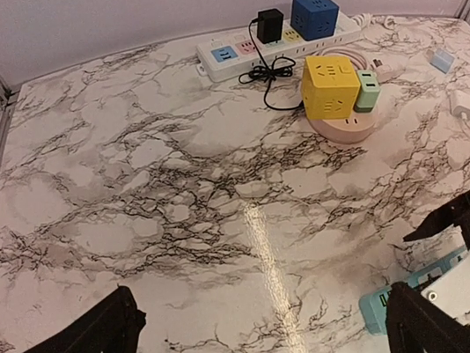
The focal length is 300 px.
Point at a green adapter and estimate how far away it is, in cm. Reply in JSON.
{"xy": [367, 92], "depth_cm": 35.4}
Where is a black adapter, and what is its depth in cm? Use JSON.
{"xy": [270, 25], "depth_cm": 43.8}
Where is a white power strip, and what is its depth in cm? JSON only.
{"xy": [228, 57], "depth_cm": 44.1}
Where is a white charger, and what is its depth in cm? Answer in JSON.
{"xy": [462, 104], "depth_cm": 41.9}
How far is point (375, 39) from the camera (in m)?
0.55
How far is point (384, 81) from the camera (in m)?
0.47
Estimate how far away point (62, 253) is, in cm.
29.3
